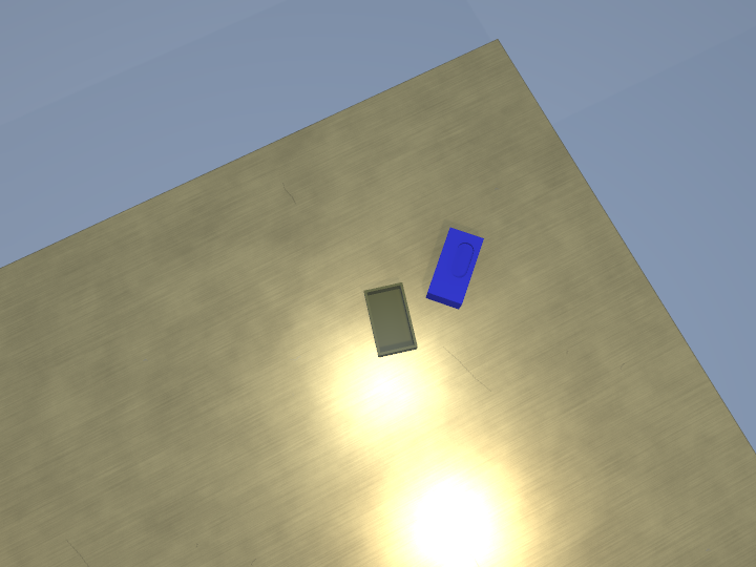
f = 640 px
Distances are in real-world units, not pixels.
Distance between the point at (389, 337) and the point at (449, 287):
8 centimetres
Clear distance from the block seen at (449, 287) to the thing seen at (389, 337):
2 centimetres
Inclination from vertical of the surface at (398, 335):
90 degrees
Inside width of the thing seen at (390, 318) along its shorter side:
3 centimetres
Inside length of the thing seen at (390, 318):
6 centimetres
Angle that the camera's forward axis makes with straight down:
13 degrees
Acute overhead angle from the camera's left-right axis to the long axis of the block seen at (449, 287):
70 degrees
